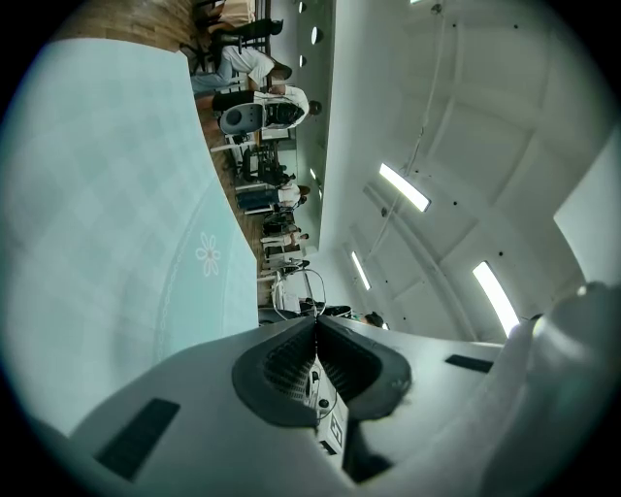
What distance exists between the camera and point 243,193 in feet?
8.73

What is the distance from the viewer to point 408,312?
3009 mm

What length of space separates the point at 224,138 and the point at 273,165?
1.15 metres

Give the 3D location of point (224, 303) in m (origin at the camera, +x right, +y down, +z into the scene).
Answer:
(-0.322, 0.210, 0.467)

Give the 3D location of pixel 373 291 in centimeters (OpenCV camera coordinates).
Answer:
(176.6, 134.7, 402.2)

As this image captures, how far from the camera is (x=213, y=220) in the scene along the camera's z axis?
0.49m

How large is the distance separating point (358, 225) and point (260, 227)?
316.1 cm

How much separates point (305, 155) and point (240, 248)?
253.22 inches

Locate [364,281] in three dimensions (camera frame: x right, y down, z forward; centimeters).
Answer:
(132.4, 90.6, 360.0)

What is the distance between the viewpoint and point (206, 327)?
0.32 metres

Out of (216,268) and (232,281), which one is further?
(232,281)

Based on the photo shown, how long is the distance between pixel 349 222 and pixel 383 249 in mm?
1464

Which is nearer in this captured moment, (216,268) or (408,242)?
(216,268)

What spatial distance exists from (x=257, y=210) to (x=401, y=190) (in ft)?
9.30

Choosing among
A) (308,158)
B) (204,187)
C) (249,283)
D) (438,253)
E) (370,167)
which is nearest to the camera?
(204,187)

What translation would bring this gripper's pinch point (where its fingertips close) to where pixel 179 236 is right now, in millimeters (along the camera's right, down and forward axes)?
(-340, -77, 182)

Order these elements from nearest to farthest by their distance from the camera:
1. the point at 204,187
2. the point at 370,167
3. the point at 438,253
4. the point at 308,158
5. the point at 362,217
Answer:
the point at 204,187 → the point at 438,253 → the point at 370,167 → the point at 362,217 → the point at 308,158

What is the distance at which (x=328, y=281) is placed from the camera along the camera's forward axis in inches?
178.35

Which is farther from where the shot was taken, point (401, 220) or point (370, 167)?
point (370, 167)

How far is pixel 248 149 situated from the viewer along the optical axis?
231.0cm

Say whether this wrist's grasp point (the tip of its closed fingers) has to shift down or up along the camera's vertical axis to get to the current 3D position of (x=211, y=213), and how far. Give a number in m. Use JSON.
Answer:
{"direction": "up", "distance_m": 0.176}

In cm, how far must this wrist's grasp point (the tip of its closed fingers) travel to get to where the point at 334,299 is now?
446.4

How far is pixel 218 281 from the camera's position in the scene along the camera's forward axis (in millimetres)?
460

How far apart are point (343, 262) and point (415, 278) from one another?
2465 mm

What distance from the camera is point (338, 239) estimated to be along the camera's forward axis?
17.068 ft

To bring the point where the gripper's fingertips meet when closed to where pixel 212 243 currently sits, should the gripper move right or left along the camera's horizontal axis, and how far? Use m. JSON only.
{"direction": "left", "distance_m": 0.366}

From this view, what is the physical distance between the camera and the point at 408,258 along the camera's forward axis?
9.743 ft
